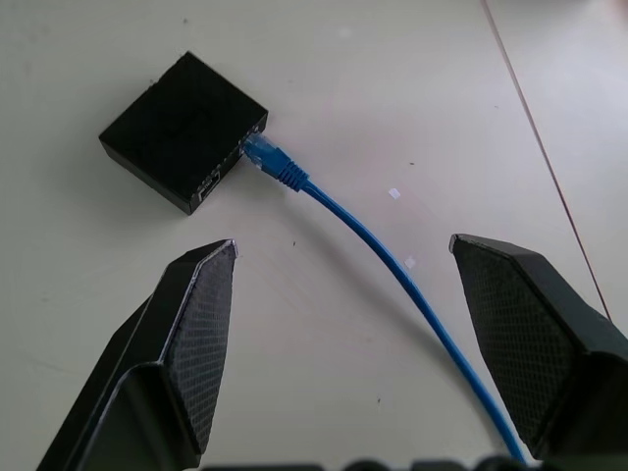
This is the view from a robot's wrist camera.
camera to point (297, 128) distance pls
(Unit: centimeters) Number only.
20.4
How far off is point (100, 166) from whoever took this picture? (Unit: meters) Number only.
0.173
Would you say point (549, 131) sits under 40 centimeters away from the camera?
Yes.
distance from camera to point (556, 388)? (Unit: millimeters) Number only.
63
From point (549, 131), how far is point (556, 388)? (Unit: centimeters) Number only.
24.6
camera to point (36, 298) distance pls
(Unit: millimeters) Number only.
153
